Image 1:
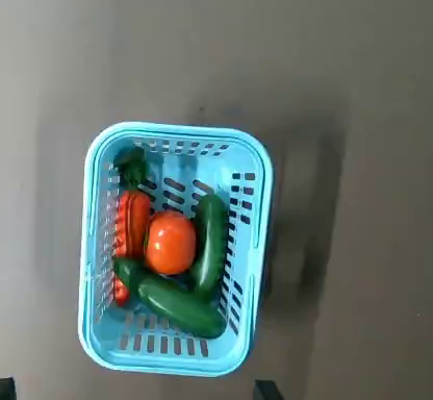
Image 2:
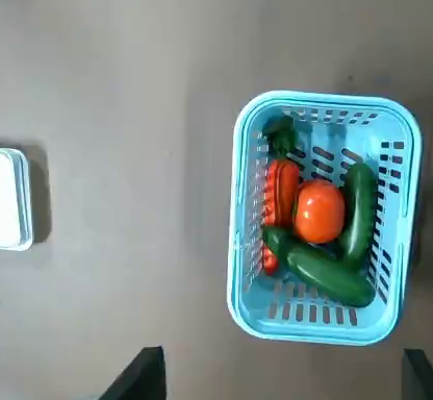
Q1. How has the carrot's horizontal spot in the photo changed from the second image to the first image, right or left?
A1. Left

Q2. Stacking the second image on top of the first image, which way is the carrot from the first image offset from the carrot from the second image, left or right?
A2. Left

